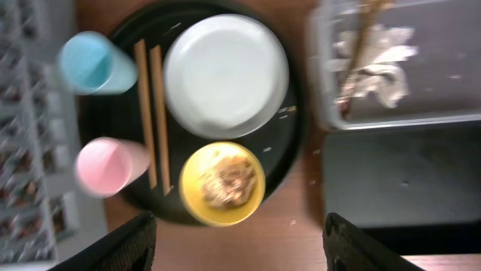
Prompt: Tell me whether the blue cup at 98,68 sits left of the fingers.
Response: Yes

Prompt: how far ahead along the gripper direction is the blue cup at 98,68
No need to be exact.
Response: Roughly 30 cm ahead of the tips.

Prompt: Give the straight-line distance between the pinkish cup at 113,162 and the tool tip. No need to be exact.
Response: About 32 cm from the pinkish cup at 113,162.

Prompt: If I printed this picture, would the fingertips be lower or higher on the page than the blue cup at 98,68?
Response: In the picture, the fingertips appear lower than the blue cup at 98,68.

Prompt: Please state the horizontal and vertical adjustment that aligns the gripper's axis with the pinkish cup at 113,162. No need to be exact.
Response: Go 19 cm left and 11 cm down.

